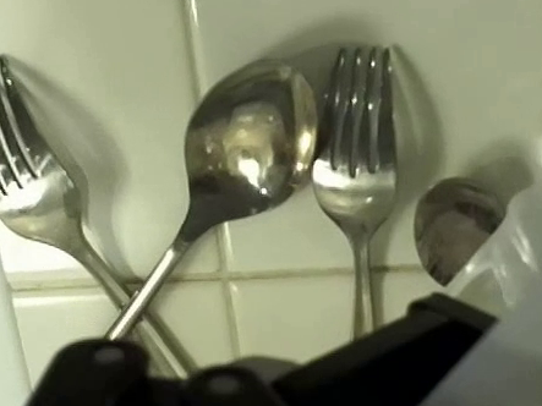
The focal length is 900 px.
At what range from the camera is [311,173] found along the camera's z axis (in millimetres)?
279

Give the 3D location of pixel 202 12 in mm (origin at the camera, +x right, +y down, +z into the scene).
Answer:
(-21, -59, 280)

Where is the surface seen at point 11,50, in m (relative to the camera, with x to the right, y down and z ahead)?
(-0.085, -0.050, 0.296)

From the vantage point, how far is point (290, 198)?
0.29 meters

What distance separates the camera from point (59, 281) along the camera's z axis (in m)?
0.32

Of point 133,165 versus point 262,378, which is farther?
point 133,165

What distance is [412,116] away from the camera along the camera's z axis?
0.904ft

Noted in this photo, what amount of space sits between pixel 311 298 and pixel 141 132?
0.259 feet

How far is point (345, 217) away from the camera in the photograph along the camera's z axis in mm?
280

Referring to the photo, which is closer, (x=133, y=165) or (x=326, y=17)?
(x=326, y=17)

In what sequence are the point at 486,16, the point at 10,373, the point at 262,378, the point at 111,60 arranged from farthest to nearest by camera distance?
the point at 10,373, the point at 111,60, the point at 486,16, the point at 262,378

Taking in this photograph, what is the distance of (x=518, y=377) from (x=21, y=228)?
208mm

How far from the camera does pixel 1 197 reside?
29.2cm

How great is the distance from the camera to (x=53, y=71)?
0.967 feet

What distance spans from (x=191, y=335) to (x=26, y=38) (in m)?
0.12

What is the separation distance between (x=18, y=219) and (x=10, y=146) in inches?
0.95

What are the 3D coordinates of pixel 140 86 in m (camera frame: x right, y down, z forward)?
(-0.042, -0.038, 0.291)

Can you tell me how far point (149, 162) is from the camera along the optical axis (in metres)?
0.30

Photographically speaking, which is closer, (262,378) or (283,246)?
(262,378)

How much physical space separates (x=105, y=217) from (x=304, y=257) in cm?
6.9

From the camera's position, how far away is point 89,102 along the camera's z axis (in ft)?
0.97

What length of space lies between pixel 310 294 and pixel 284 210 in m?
0.03

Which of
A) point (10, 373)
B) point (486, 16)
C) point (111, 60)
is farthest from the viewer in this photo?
point (10, 373)
